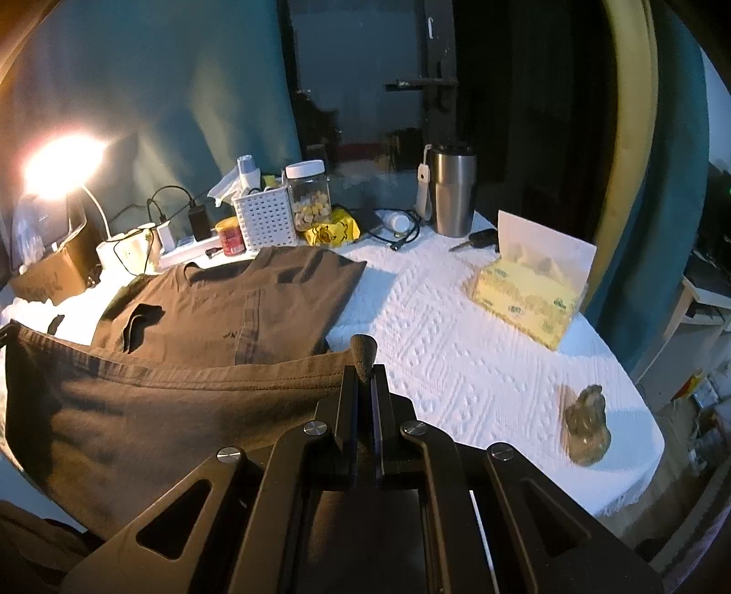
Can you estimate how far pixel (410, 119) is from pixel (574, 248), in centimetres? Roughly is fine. 48 centimetres
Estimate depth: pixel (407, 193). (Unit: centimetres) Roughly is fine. 64 centimetres
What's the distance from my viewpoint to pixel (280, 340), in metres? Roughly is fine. 0.29 metres
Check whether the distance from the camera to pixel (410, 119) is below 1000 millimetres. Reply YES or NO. YES
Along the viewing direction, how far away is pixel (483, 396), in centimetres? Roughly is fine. 23 centimetres
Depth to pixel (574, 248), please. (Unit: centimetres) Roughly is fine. 21 centimetres
